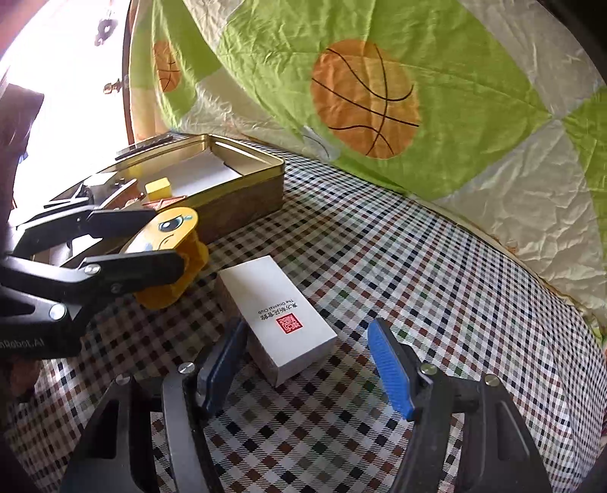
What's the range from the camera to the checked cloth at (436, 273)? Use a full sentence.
From the viewpoint of this photo, the checked cloth at (436, 273) is 203 mm away.
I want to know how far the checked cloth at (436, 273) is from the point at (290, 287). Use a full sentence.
The actual distance between the checked cloth at (436, 273) and the point at (290, 287) is close to 150 mm.
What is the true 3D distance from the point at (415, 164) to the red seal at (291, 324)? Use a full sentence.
The straight-line distance between the point at (415, 164) and the red seal at (291, 324) is 246 mm.
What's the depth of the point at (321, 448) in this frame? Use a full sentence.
From the viewpoint of this photo, the point at (321, 448) is 95 mm away.
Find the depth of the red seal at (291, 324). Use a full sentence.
The estimated depth of the red seal at (291, 324) from the camera is 121 mm.
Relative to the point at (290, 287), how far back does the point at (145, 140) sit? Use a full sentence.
The camera's distance to the point at (145, 140) is greater than its distance to the point at (290, 287) by 297 mm.
